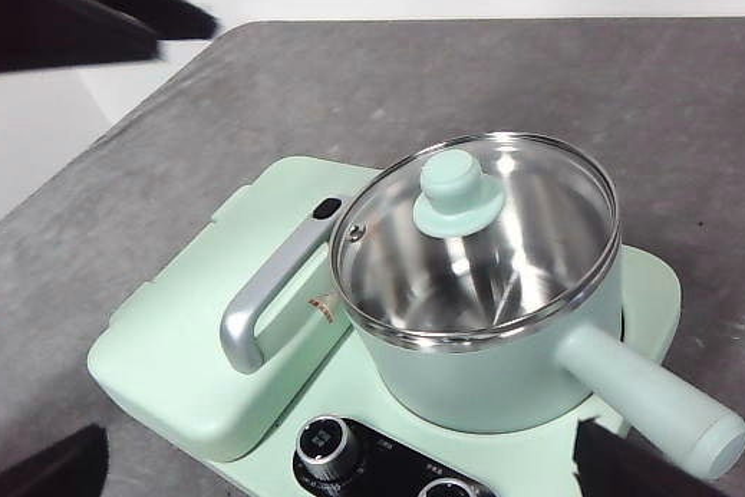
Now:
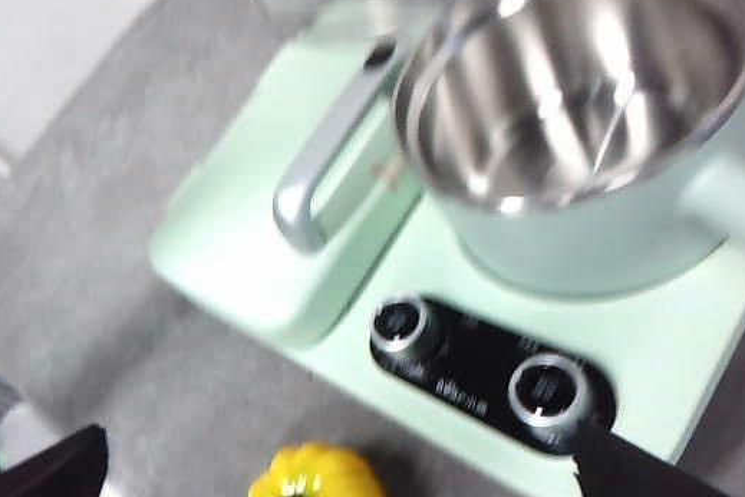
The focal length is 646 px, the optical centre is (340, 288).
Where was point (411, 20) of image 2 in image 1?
[353, 186]
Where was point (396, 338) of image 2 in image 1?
[319, 456]
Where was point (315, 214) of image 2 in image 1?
[257, 336]
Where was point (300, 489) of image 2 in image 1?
out of view
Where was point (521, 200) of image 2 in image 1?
[431, 339]
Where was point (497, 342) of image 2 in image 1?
[408, 464]
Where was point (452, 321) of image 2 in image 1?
[370, 443]
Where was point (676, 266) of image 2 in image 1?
[556, 408]
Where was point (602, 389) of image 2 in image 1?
out of view
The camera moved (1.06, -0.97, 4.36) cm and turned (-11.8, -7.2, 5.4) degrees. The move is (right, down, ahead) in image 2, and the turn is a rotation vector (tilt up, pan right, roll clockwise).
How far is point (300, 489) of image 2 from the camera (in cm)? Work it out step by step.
In image 1: out of view, so can't triangulate
Estimated depth ~ 34.3 cm
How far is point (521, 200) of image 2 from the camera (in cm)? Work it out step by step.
In image 1: (431, 339)
Lens distortion: small
With the camera's turn undone = (431, 339) rotated by (11.8, 7.2, -5.4) degrees = (515, 192)
Shift in y = 192 - 200 = -8 px, too small to triangulate
Estimated depth ~ 25.6 cm
